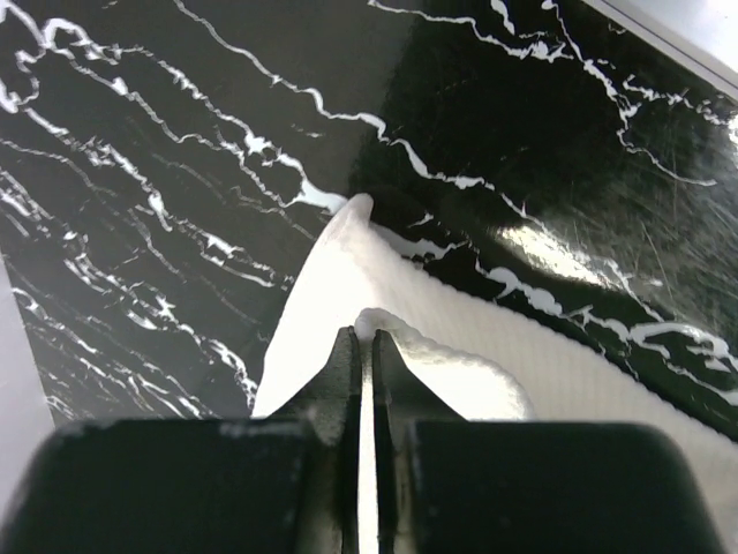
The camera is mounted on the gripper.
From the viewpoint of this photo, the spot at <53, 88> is 209 mm away.
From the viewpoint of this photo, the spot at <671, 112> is 113 mm away.
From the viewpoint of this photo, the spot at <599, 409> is 173 mm away.
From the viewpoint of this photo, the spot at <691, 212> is 124 mm away.
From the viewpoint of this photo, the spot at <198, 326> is 277 mm away.
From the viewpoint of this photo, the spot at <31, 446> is 577 mm away.
